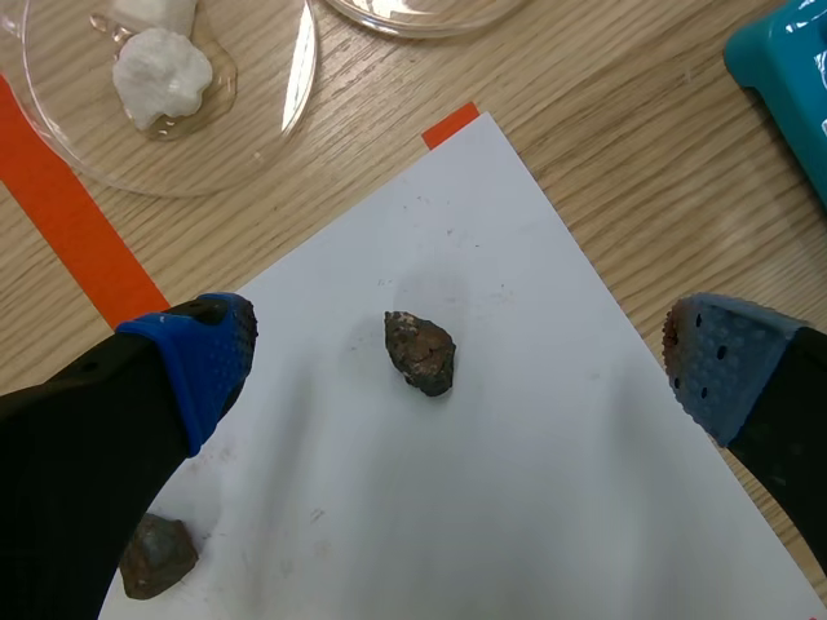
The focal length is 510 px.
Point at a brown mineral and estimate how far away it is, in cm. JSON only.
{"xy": [420, 353], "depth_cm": 14.4}
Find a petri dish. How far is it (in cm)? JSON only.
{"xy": [260, 116], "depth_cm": 15.7}
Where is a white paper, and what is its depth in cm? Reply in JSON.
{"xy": [517, 518], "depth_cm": 16.5}
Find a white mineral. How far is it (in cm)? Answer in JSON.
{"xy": [162, 67], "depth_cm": 14.2}
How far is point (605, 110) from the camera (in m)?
0.158
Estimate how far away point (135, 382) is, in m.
0.076
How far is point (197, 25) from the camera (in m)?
0.155
